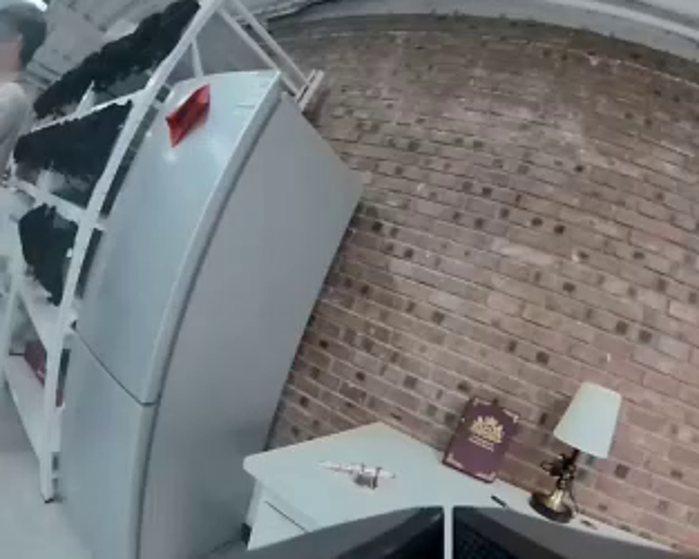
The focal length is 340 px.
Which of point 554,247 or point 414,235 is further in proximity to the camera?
point 414,235

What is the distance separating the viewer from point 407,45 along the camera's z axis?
1.482 meters

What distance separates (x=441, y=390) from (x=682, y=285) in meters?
0.854

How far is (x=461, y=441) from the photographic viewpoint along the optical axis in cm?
84.0

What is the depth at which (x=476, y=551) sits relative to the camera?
72 mm

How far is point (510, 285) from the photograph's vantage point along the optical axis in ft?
3.221

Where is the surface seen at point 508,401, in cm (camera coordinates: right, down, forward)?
(47.2, 36.8, 89.3)

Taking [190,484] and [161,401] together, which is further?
[190,484]

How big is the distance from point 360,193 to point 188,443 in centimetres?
98.7

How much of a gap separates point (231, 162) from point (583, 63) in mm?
1334

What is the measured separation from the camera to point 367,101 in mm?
1481

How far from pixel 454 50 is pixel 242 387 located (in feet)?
5.235

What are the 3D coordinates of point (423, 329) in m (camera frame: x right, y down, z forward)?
(0.240, 0.165, 1.087)

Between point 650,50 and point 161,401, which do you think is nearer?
point 161,401

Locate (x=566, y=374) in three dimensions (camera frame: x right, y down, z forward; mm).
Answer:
(634, 273, 828)

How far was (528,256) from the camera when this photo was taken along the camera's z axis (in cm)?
97.6

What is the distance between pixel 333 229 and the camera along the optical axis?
1.192 m

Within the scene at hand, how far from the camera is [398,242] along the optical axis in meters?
1.214

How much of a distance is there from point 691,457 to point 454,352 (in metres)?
0.834

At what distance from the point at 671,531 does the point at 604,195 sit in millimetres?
1123

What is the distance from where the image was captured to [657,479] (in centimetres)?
60.1
